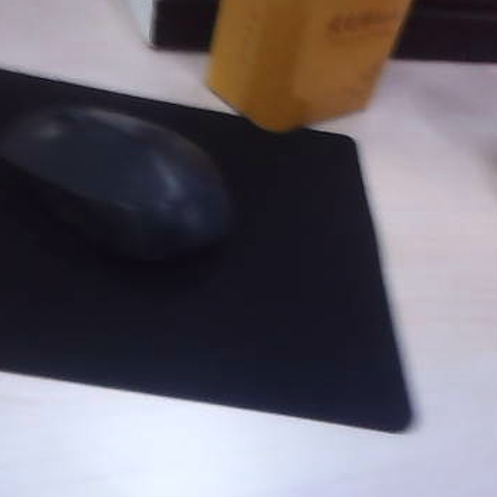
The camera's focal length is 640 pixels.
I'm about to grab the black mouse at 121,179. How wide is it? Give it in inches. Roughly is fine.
2 in

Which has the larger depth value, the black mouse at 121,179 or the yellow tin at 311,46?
the yellow tin

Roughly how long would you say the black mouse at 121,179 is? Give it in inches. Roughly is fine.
4 in

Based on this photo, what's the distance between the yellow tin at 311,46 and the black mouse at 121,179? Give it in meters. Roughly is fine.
0.13 m

